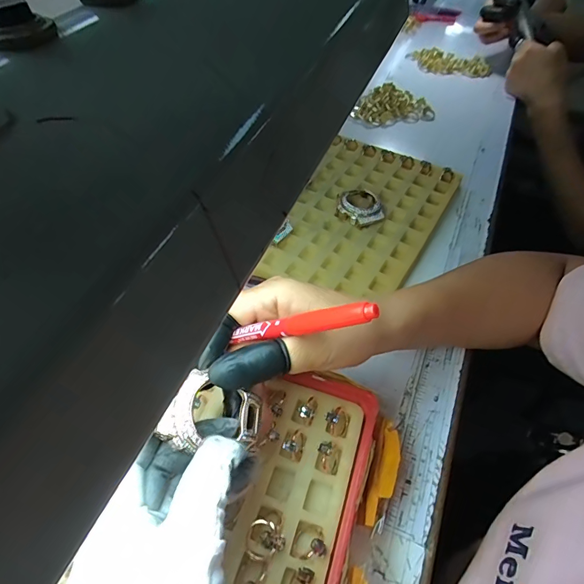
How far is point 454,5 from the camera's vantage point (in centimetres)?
102.5

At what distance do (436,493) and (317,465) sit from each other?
87 mm

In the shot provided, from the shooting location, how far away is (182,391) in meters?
0.19

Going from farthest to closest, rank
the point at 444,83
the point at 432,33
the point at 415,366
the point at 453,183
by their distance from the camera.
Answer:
the point at 432,33
the point at 444,83
the point at 453,183
the point at 415,366

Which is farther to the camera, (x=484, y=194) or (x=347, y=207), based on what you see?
(x=484, y=194)

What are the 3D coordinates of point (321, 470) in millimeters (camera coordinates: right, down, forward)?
(19, 116, 258)

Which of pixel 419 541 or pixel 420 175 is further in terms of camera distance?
pixel 420 175

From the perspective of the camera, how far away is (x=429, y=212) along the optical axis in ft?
1.42

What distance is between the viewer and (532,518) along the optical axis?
229mm

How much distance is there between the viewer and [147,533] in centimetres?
16.1

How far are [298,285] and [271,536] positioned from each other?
0.479 feet

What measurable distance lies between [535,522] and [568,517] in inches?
0.75

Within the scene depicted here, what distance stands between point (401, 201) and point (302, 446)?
29.6 cm

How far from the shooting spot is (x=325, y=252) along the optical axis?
393mm

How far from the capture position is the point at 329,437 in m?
0.27

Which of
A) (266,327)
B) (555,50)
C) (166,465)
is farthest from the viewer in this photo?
(555,50)

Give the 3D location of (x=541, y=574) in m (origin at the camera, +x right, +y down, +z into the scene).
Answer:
(0.130, 0.148, 0.207)

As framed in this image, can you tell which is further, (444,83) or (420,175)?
(444,83)

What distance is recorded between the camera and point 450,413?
0.31 meters

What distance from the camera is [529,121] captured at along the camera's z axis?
0.62 metres

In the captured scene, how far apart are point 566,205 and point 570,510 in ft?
1.81

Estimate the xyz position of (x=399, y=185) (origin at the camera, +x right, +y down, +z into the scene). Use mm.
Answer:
(125, -124, 461)
